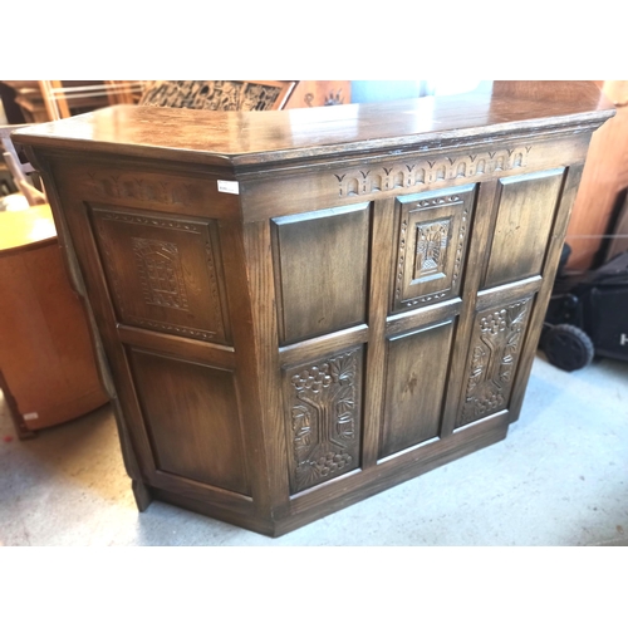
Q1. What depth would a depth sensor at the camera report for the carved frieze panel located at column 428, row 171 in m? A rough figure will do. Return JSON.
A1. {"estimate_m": 1.9}

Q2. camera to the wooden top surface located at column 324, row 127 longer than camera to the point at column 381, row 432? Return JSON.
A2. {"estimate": false}

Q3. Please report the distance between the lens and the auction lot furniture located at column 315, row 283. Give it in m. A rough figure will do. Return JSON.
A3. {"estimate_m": 1.9}

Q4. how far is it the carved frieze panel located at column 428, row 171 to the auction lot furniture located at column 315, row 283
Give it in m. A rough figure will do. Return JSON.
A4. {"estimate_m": 0.4}

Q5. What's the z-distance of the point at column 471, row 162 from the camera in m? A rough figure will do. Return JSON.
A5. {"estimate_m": 1.9}

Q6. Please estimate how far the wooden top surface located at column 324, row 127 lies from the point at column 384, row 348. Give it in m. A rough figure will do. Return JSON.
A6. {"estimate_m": 0.6}

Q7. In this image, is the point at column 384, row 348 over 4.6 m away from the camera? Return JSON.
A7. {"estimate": false}

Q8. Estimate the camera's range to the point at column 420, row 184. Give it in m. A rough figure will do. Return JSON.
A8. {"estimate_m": 1.9}

